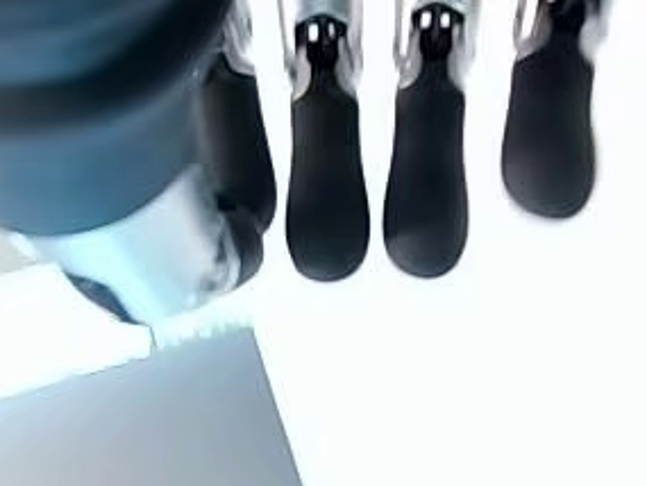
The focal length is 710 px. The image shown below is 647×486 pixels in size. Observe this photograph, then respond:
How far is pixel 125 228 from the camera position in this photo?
15.6cm

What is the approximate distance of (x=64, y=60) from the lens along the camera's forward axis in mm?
82

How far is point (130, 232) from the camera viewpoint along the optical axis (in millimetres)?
157

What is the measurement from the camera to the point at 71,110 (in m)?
0.088
